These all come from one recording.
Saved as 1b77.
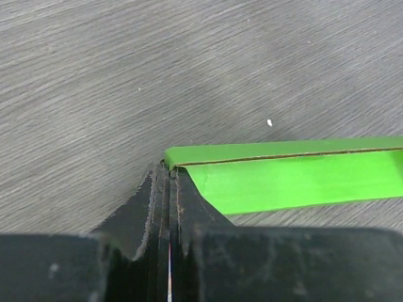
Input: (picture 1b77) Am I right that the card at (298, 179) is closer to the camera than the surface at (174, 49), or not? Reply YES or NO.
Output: YES.
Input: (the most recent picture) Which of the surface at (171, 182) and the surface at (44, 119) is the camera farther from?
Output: The farther one is the surface at (44, 119).
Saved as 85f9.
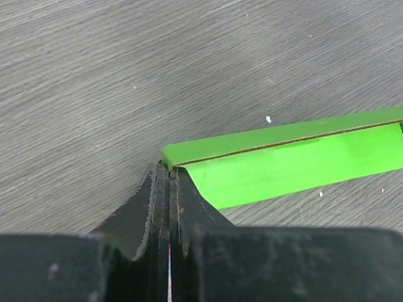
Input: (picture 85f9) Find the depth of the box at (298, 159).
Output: Approximately 170 mm.
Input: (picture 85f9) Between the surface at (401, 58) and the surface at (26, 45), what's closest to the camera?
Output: The surface at (26, 45) is nearer.
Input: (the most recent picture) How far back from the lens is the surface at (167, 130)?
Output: 241 mm.
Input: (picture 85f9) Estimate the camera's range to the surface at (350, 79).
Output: About 288 mm from the camera.
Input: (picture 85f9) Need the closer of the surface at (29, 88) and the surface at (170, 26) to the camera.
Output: Going with the surface at (29, 88).
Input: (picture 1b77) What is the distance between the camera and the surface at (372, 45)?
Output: It's 316 mm away.
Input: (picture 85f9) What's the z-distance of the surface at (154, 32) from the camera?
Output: Looks like 255 mm.
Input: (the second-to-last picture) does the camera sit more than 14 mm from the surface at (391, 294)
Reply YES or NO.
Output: YES.
